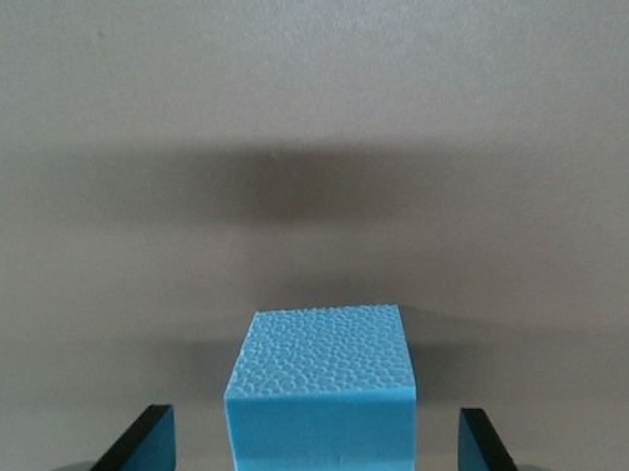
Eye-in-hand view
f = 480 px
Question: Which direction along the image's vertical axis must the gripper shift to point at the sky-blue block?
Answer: Up

